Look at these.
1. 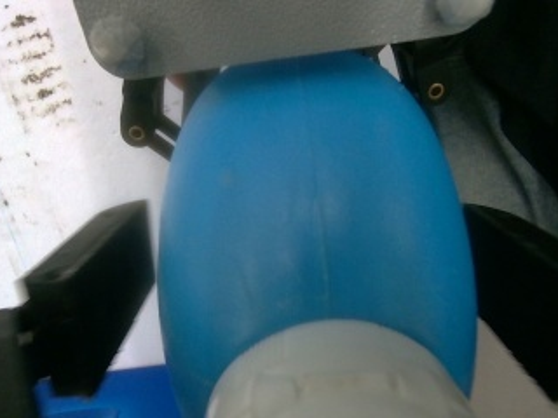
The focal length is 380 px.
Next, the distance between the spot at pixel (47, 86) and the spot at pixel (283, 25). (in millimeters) about 238 millimetres
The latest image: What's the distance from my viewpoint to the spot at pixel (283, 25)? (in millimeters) about 74 millimetres
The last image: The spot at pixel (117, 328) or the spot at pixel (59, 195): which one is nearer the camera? the spot at pixel (117, 328)
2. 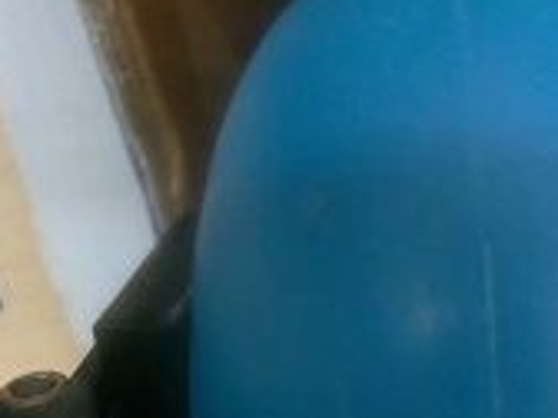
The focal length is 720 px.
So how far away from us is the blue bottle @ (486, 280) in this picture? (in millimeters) about 62 millimetres
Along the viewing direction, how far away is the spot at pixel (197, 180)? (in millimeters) about 100 millimetres
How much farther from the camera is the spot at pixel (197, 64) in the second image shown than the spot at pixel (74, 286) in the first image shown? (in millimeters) 66 millimetres
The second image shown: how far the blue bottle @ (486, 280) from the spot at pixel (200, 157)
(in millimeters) about 54 millimetres
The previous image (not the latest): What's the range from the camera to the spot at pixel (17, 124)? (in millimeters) about 254 millimetres
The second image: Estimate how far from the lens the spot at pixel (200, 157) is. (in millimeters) about 106 millimetres
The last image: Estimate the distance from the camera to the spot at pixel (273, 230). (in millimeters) about 70 millimetres
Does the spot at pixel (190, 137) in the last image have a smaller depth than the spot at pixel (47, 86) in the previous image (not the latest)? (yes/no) yes
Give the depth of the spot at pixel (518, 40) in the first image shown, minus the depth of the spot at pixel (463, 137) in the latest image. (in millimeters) 245 millimetres
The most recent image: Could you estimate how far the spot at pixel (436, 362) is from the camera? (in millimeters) about 61 millimetres
